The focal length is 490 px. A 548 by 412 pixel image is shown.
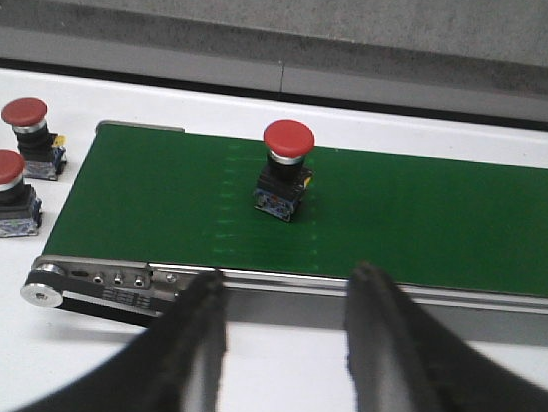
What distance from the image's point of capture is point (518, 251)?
397 millimetres

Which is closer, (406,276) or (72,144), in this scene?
(406,276)

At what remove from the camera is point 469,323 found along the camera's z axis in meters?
0.431

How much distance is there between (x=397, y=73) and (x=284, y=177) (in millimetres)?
292

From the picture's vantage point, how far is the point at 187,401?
8.5 centimetres

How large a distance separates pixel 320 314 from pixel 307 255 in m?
0.073

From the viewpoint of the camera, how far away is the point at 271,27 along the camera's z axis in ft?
1.823

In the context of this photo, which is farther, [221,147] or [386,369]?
[221,147]

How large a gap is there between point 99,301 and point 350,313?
0.899 feet

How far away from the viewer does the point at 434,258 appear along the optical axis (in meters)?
0.385

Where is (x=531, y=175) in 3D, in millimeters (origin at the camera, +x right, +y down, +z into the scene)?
(245, -29, 461)

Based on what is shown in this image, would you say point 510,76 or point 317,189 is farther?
point 510,76

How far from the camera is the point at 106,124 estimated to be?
452mm

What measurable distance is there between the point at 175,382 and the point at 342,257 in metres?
0.306

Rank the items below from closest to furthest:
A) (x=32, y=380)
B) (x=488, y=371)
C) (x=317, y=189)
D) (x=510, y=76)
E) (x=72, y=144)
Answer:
(x=488, y=371) < (x=32, y=380) < (x=317, y=189) < (x=72, y=144) < (x=510, y=76)

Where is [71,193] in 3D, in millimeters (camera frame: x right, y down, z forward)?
(-161, -10, 396)

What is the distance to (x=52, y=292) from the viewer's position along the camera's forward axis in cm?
33.9

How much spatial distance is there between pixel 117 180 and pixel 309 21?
308 mm

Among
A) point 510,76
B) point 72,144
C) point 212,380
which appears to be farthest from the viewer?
point 510,76

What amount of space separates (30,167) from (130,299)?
0.695 feet

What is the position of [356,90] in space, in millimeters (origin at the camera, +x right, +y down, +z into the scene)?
(104, -145, 609)

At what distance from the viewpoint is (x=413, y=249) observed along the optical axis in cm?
38.9

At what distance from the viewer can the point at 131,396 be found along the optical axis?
6.9 centimetres
